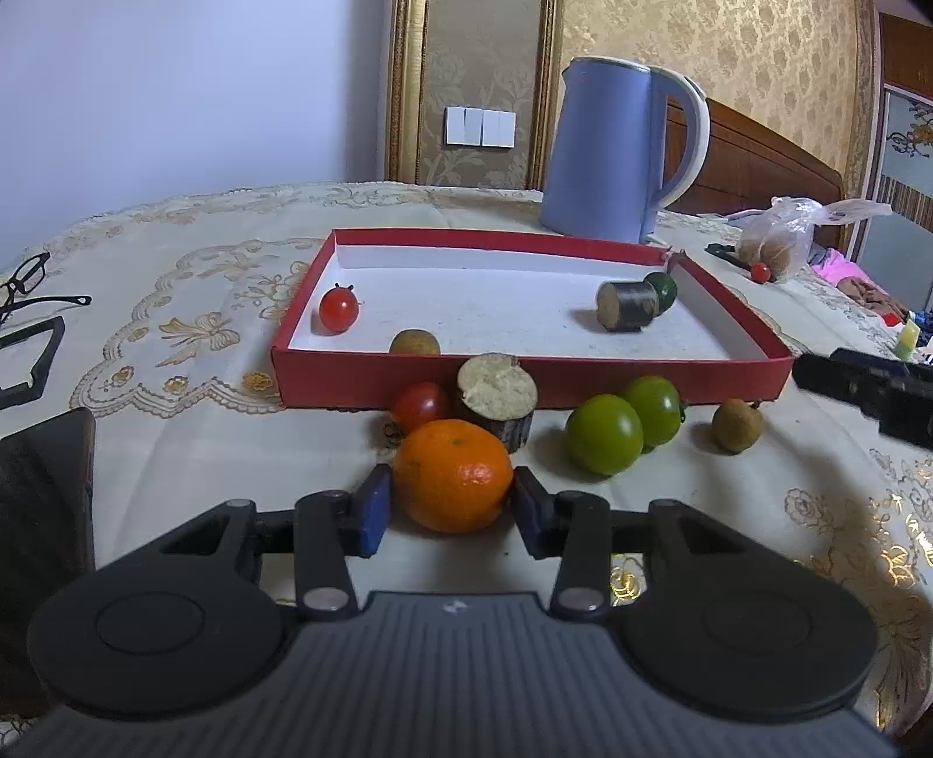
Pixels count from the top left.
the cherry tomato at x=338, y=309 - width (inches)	1
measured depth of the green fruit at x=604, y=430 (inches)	7
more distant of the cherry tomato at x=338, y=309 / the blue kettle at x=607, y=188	blue kettle
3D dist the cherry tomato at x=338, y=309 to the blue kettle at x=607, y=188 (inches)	14
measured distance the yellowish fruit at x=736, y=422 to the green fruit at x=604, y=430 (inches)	3
